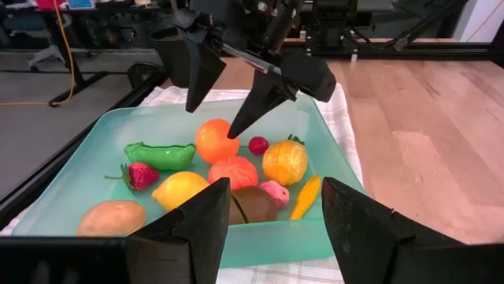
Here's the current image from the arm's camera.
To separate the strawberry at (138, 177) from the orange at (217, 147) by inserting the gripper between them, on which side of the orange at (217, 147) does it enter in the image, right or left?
left

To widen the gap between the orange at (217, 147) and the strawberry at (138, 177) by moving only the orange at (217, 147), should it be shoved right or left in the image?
right

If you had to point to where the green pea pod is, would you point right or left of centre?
left

